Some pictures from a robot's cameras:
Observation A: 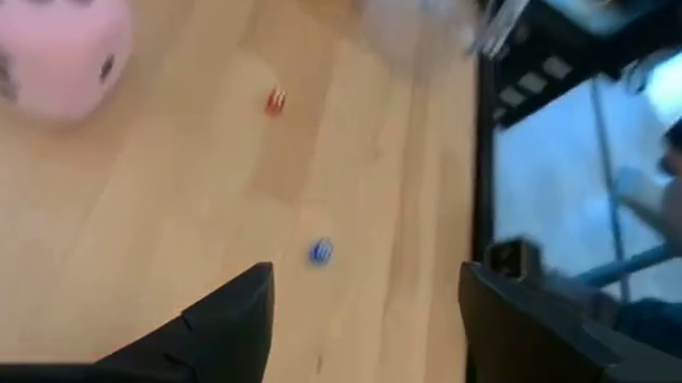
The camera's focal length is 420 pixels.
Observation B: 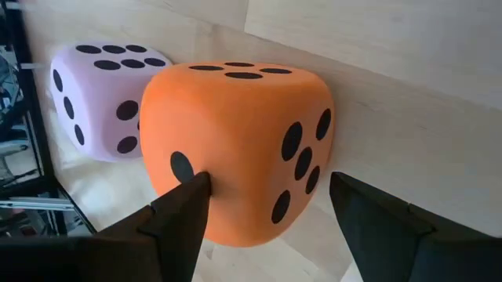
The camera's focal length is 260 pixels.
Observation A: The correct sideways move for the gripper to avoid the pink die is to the right.
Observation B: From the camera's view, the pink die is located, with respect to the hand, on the left.
